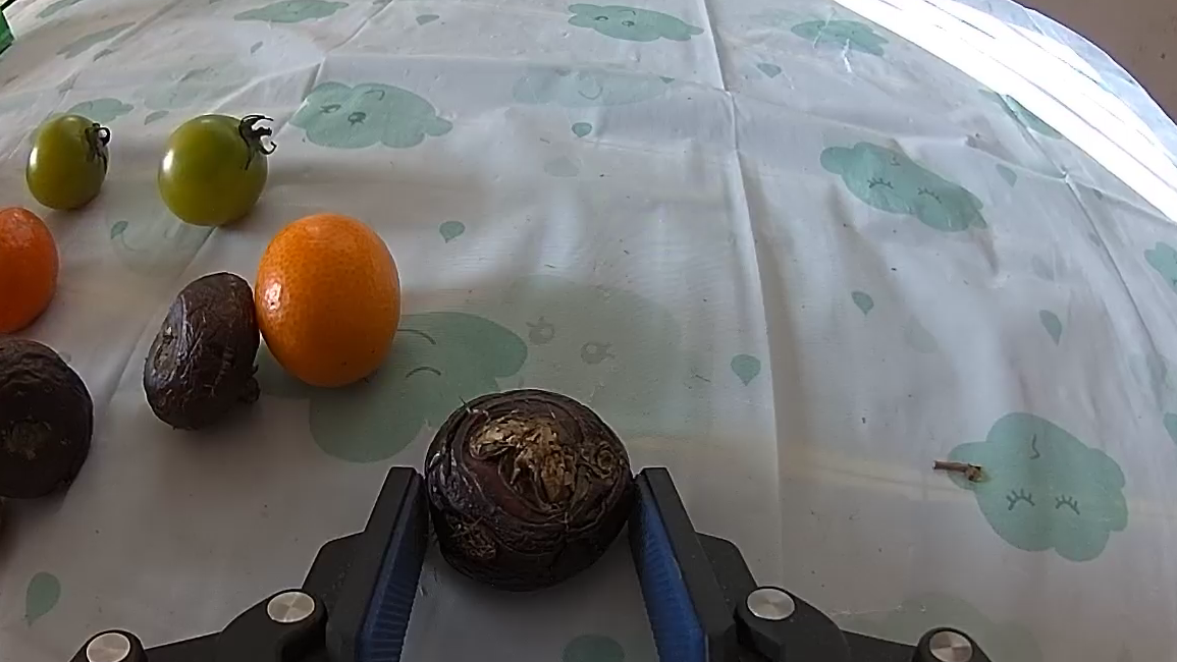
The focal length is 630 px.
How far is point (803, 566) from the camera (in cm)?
11.6
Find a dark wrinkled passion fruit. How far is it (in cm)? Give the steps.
Pixel: (527, 487)
Opposite edges: (427, 505), (631, 472)
Size in the image = sqrt((631 - 427)**2 + (505 - 472)**2) = 207 px
Physical size ~ 3.8 cm
Depth = focal length * physical size / size in the image = 630 * 3.8 / 207 = 11.6 cm
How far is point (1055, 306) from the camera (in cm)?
16.1
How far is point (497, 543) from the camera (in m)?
0.104
